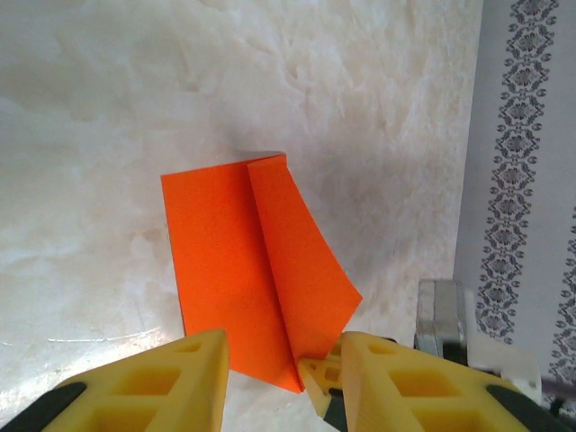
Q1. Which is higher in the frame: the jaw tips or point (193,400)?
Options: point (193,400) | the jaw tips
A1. the jaw tips

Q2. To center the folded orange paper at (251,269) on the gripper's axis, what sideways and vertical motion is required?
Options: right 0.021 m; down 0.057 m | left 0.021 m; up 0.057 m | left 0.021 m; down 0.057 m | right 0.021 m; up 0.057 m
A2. left 0.021 m; down 0.057 m

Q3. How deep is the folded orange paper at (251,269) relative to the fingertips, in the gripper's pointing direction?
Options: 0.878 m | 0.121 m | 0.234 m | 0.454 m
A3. 0.121 m

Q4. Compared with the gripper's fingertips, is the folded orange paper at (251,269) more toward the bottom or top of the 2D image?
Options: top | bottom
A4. top

